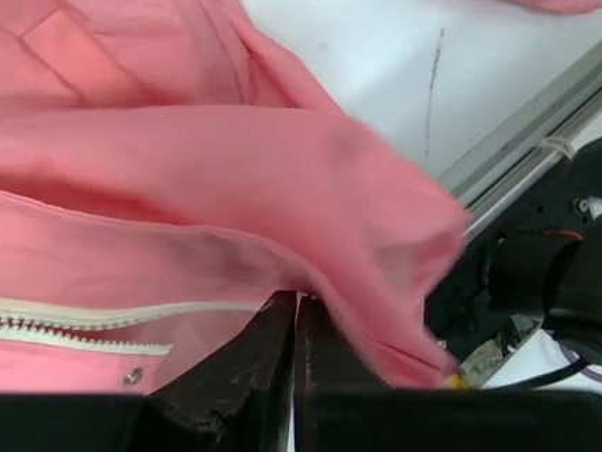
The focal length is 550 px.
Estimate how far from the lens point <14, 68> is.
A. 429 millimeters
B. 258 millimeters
B.

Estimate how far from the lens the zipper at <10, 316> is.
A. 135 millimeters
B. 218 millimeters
B.

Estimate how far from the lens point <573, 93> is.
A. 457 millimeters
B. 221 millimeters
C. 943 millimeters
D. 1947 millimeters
A.

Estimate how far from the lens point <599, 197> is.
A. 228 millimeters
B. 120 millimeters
B.

